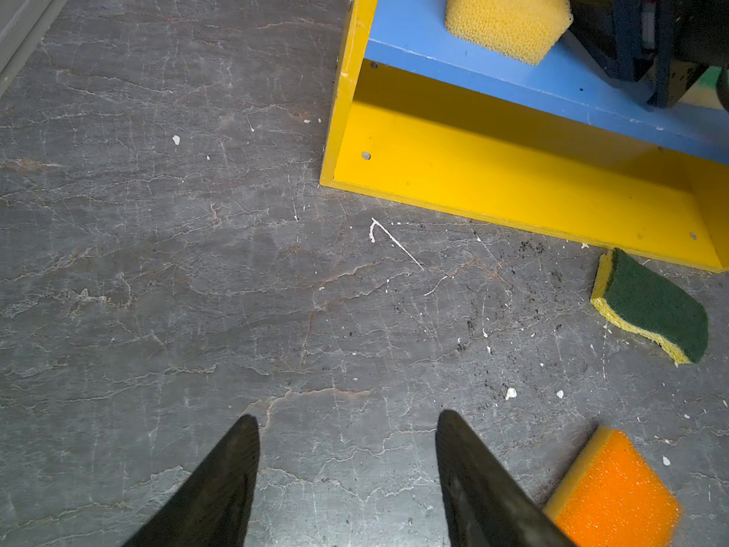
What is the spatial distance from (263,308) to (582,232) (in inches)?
14.03

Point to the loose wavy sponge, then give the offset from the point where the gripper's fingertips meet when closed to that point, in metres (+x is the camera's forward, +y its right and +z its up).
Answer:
[655,307], offset (0.236, 0.304, 0.014)

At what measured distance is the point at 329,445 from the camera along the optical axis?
0.768 ft

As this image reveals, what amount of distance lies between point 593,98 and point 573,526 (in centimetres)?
28.8

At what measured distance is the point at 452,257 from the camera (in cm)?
31.6

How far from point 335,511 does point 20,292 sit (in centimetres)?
27.2

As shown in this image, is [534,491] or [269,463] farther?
[534,491]

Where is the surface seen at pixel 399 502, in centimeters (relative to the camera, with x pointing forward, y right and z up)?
(23.5, 2.5, -15.8)

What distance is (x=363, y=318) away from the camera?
0.891 feet

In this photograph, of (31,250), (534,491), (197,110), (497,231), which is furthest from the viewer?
(497,231)

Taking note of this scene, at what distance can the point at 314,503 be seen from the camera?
22.1 cm

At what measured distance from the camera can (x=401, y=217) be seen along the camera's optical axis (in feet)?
1.04

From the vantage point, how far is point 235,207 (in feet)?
0.90

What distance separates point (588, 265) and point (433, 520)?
0.975 feet

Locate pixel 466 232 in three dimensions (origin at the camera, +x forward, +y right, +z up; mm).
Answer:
(331, 108, 41)

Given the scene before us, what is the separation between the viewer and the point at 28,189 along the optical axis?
23.4cm

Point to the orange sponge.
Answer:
[613,492]

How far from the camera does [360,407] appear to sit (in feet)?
0.81
